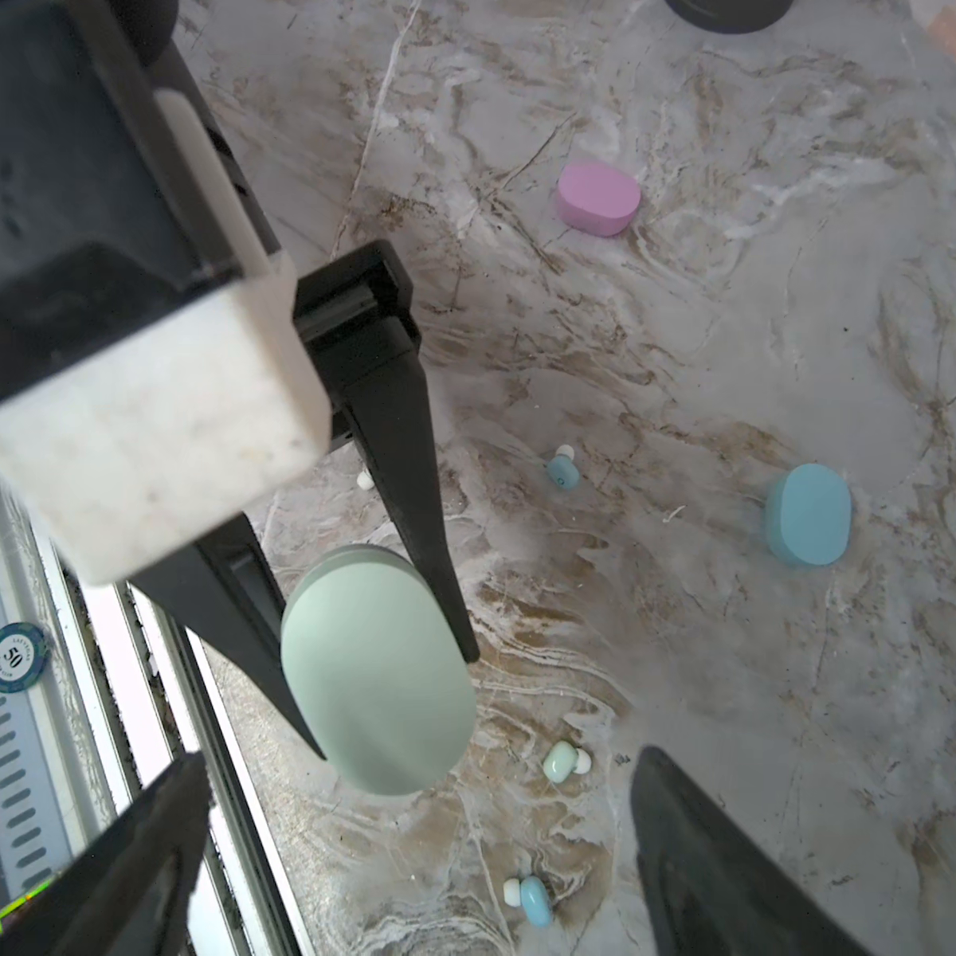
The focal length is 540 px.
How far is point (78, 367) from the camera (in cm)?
5.1
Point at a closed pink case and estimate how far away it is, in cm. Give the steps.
Position in the image: (597, 197)
Opposite edges: (558, 183), (636, 213)
Span in the image = √((636 - 558)² + (213 - 183)²) = 84 px
Real span ≈ 5.9 cm
Distance = focal length × real span / span in the image = 540 × 5.9 / 84 = 37.9 cm
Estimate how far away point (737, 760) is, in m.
0.314
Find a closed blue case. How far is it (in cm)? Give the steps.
Position in the image: (807, 515)
Opposite edges: (807, 464), (807, 566)
Span in the image = 566 - 464 = 102 px
Real span ≈ 5.9 cm
Distance = focal length × real span / span in the image = 540 × 5.9 / 102 = 31.2 cm
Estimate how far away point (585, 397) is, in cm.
37.2
